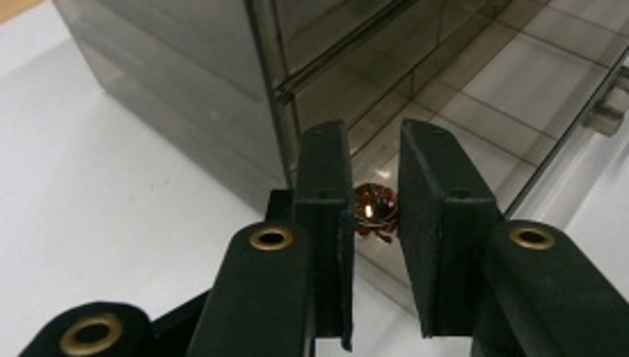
Operator: Is the small copper-coloured bead at column 373, row 211 nearer than 4 centimetres to the camera or not? Reply YES or NO.
Robot: NO
Operator: How far apart are the spot at pixel column 563, row 149 and the small copper-coloured bead at column 373, row 211 in real space, point to point? I need it in cm. A rough figure will do.
Robot: As the crow flies, the spot at pixel column 563, row 149 to the small copper-coloured bead at column 373, row 211 is 11 centimetres.
Operator: In this picture, how far from the camera is the spot at pixel column 161, row 259? I need it in cm. A rough figure will do.
Robot: The estimated depth of the spot at pixel column 161, row 259 from the camera is 18 centimetres.
Operator: Give me the depth of the spot at pixel column 387, row 170. I need it in cm. A rough figure will do.
Robot: From the lens, the spot at pixel column 387, row 170 is about 19 centimetres away.
Operator: The spot at pixel column 161, row 259 from the spot at pixel column 241, row 26, distance? I need it in cm. A rough figure will do.
Robot: The real-world distance between the spot at pixel column 161, row 259 and the spot at pixel column 241, row 26 is approximately 10 centimetres.
Operator: How much more distant from the viewpoint is the spot at pixel column 602, row 207 than the spot at pixel column 241, row 26? I need it in cm. A rough figure will do.
Robot: The extra depth of the spot at pixel column 602, row 207 over the spot at pixel column 241, row 26 is 7 centimetres.
Operator: Depth of the spot at pixel column 451, row 220 from the viewer? I need it in cm. A rough figure will do.
Robot: The photo places the spot at pixel column 451, row 220 at a depth of 7 centimetres.
Operator: Judging from the image, how far is the spot at pixel column 387, row 170 from the spot at pixel column 602, row 207? I need it in cm. A rough figure will do.
Robot: Straight-line distance, the spot at pixel column 387, row 170 to the spot at pixel column 602, row 207: 8 centimetres.
